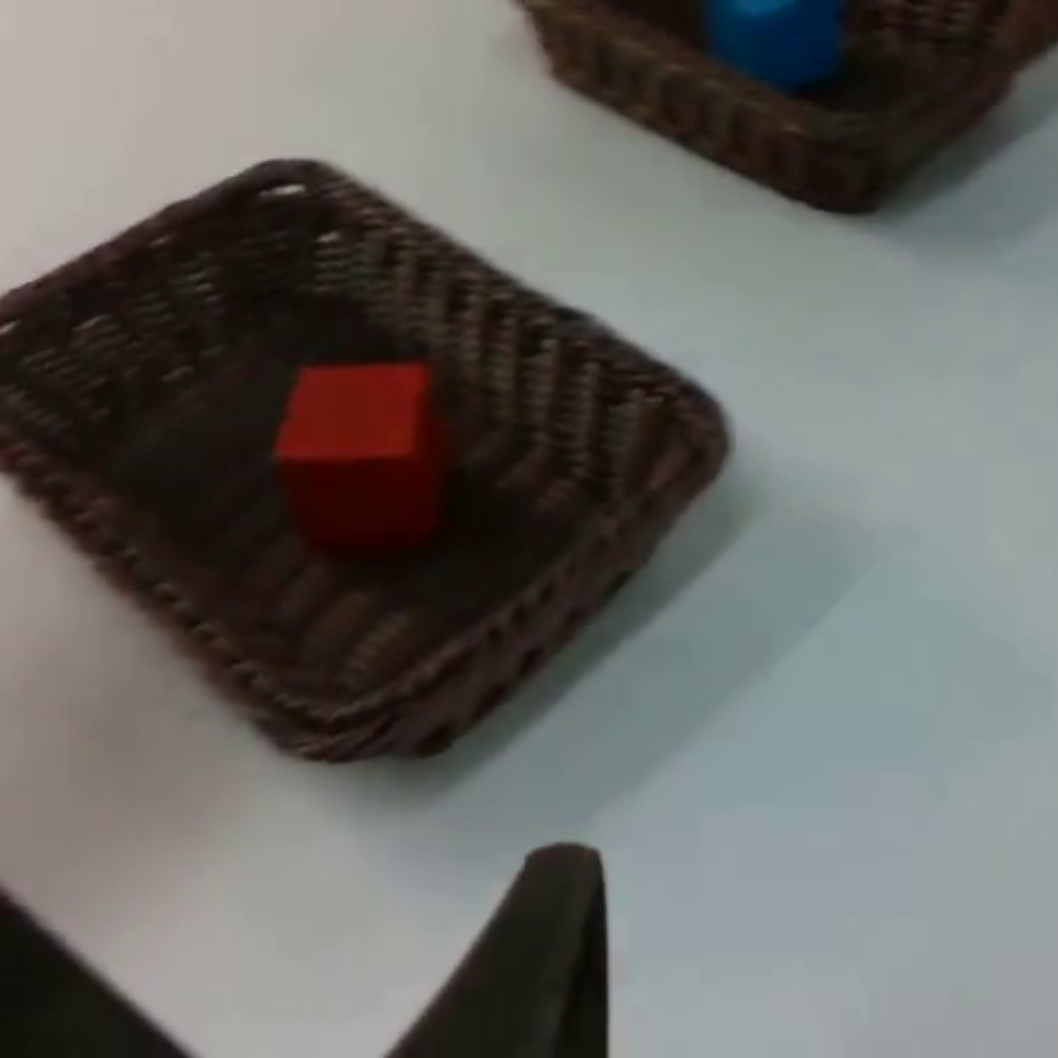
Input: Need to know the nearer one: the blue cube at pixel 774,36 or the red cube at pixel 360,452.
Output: the red cube
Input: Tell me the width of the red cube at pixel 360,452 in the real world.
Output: 5.6 centimeters
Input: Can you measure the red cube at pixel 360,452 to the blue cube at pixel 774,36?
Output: 33.4 centimeters
